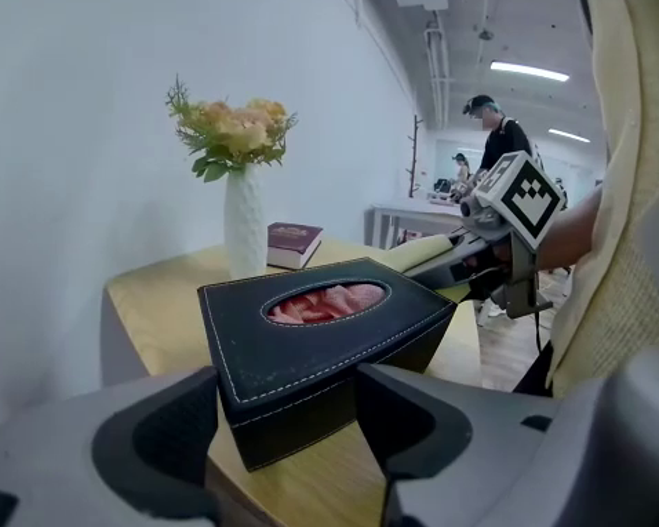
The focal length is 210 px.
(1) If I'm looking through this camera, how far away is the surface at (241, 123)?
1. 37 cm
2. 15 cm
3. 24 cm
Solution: 3
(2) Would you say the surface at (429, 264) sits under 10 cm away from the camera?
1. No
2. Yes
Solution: 1
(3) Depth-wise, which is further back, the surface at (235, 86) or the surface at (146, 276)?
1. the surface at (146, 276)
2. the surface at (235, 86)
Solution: 2
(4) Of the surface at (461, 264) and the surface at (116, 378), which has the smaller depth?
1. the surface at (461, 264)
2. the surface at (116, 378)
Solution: 1
